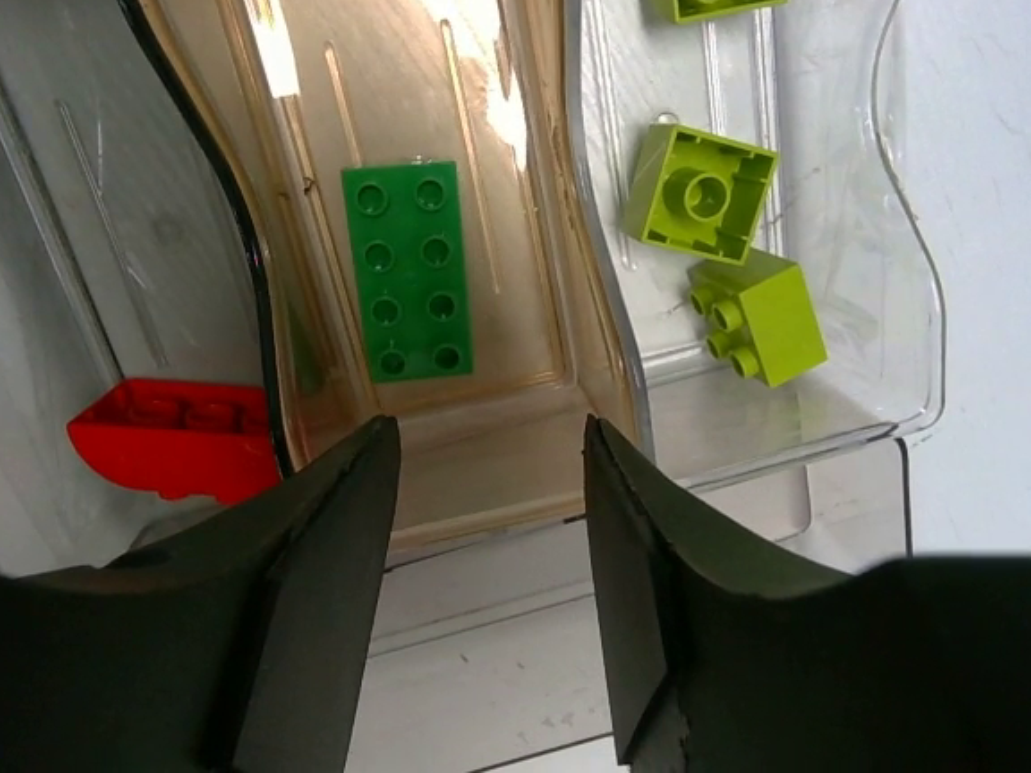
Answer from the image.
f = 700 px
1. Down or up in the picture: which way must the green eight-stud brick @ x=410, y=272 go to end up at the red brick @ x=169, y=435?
Down.
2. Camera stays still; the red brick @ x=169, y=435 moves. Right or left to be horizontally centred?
Right.
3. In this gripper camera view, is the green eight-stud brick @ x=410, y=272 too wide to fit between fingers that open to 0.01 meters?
Yes.
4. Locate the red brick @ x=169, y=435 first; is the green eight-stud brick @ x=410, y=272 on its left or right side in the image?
Right.
